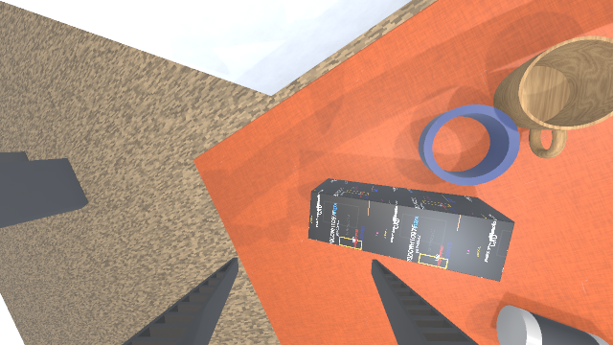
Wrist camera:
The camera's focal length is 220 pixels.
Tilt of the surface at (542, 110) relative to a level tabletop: 0°
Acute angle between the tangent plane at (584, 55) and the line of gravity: 3°
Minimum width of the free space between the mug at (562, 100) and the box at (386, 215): 2.9 inches
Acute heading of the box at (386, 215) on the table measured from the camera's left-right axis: 4°
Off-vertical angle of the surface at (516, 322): 0°
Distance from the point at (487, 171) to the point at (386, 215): 5.3 inches
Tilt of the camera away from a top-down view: 22°
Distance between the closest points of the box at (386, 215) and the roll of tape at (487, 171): 0.9 inches
